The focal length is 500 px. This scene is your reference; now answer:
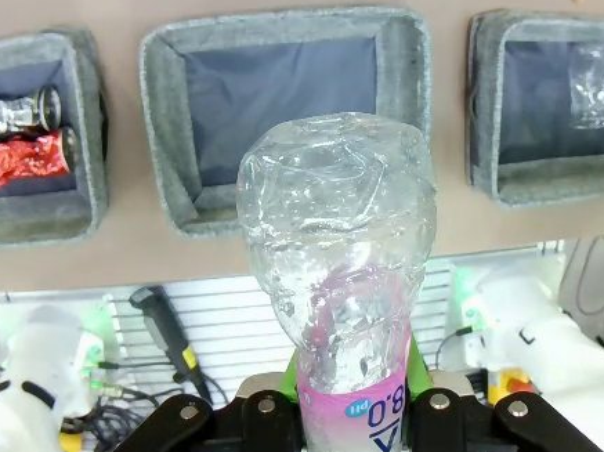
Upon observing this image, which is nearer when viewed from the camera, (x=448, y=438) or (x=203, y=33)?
(x=448, y=438)

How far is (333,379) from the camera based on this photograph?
0.100 metres

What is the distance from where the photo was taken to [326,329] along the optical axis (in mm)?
98

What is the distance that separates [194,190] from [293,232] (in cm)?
48.6

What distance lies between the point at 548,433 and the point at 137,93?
53.9 centimetres

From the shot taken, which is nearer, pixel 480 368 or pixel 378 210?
pixel 378 210

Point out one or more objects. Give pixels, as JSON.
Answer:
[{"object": "clear plastic bottle", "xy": [344, 292]}]

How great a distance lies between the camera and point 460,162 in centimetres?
61.3

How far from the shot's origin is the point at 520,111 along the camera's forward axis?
586 millimetres

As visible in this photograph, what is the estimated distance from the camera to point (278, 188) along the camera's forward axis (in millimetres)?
102

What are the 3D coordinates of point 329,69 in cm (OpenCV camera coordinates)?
(3.0, -17.4, 54.2)

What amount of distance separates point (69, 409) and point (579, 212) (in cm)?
86.8

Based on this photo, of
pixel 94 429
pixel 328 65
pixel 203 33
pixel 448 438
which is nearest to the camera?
pixel 448 438

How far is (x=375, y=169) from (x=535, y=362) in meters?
0.710

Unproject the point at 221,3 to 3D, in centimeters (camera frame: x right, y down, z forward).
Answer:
(-8.9, -24.0, 50.5)

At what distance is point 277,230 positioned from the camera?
9.9 centimetres

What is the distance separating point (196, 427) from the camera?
0.329ft

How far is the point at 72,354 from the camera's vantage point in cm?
73.7
